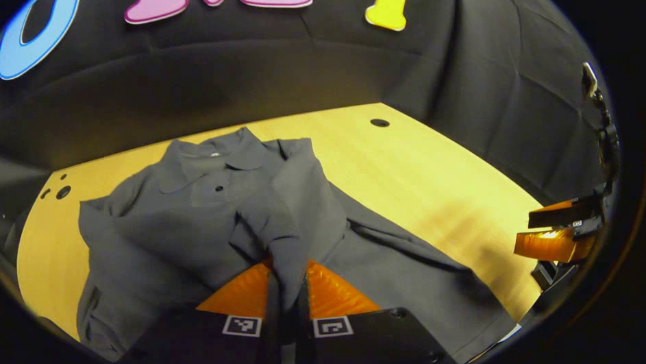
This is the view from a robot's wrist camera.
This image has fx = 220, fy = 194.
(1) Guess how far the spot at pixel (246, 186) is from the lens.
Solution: approximately 266 mm
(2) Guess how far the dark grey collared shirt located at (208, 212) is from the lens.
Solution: approximately 195 mm
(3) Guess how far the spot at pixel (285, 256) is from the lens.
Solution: approximately 135 mm
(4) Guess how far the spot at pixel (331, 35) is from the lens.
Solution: approximately 392 mm
